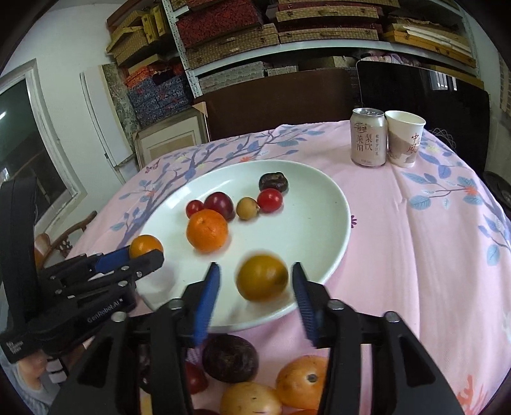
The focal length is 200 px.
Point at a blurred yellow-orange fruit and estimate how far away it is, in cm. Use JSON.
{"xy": [262, 278], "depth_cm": 12.8}
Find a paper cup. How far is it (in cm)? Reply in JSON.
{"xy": [404, 139], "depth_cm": 21.9}
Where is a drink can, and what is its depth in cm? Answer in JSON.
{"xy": [367, 142], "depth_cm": 25.0}
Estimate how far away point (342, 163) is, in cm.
30.1
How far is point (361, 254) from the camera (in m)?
0.172
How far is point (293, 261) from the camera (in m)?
0.182
